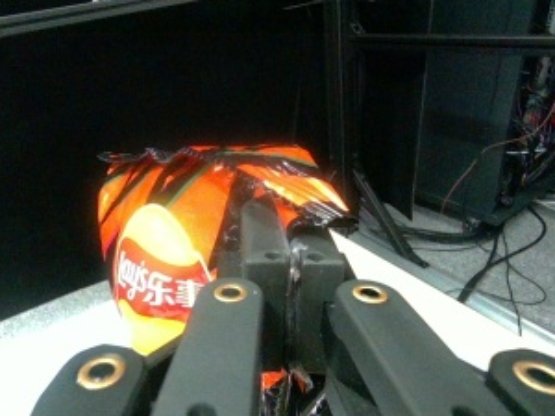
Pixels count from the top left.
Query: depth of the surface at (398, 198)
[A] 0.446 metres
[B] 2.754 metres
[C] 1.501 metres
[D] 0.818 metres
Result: C
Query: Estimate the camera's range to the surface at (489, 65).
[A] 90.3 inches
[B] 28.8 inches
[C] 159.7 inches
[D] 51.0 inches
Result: D
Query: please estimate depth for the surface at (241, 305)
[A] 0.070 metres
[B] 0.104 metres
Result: A
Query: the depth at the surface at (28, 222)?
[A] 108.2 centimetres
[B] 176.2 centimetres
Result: A
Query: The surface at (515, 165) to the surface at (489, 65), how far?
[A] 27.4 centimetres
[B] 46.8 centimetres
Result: B
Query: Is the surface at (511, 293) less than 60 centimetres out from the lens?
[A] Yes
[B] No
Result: B
